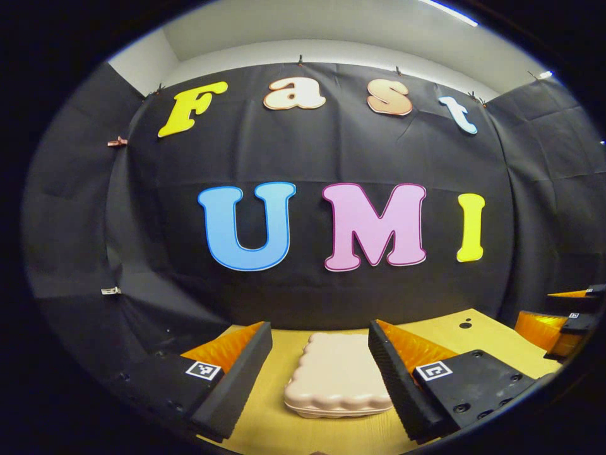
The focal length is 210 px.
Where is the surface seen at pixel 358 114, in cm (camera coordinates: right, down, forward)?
(18.9, -47.3, 61.1)

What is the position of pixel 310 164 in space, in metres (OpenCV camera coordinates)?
(0.023, -0.235, 0.635)

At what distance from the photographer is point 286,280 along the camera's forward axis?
0.68 meters

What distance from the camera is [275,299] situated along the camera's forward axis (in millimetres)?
696

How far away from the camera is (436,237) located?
1.995ft

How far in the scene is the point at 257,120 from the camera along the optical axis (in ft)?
2.10

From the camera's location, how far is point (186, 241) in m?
0.70

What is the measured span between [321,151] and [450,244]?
0.61 metres

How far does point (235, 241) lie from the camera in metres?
0.67

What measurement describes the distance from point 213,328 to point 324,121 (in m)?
1.05

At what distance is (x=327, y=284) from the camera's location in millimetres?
663

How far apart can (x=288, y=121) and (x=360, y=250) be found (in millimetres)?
576

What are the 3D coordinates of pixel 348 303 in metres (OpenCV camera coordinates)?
(0.161, 0.309, 0.668)

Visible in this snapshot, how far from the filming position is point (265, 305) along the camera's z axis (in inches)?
27.74

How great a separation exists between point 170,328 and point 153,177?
30.21 inches

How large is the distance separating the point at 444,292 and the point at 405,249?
0.29 m

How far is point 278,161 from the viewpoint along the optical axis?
64.3 cm

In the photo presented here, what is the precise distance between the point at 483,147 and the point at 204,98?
4.186ft
